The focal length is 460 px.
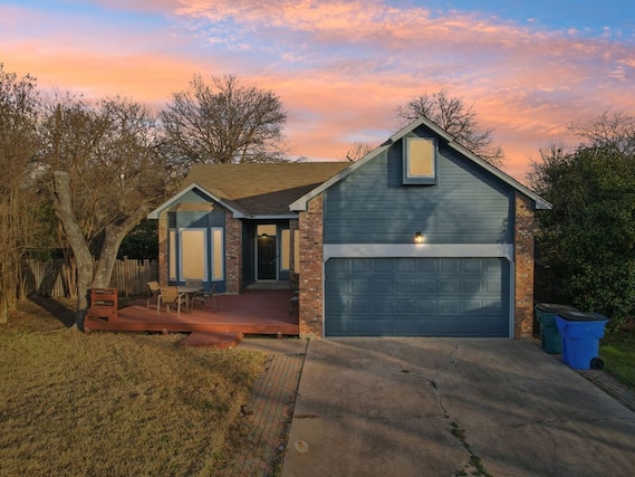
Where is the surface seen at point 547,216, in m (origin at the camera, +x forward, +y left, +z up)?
(13.46, -6.62, 0.64)

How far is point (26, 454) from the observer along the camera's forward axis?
537cm

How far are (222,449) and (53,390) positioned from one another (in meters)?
3.72

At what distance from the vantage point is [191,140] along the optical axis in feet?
109

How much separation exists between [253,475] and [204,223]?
40.3 feet

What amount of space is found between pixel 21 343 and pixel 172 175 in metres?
20.6

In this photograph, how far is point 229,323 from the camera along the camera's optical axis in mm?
11646

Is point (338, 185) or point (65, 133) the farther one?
point (65, 133)

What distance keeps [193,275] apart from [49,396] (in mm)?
9329

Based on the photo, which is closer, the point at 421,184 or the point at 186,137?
the point at 421,184

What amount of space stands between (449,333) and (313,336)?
336cm

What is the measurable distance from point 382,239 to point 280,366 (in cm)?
409

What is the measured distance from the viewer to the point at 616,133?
78.2ft

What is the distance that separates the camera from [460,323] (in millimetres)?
11436

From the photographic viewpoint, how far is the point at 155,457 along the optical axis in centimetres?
531

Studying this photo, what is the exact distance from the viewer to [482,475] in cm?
516

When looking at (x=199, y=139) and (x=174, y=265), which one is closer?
(x=174, y=265)

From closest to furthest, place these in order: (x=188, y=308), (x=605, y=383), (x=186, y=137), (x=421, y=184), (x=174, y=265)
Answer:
(x=605, y=383) < (x=421, y=184) < (x=188, y=308) < (x=174, y=265) < (x=186, y=137)

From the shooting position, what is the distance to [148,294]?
18332mm

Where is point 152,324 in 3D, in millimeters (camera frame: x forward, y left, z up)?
(11702, 4221, -2195)

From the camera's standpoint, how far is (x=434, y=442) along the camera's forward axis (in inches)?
234

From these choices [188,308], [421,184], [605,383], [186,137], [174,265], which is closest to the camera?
[605,383]

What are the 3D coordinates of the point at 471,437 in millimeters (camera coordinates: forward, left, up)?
(6119, -2022, -2611)
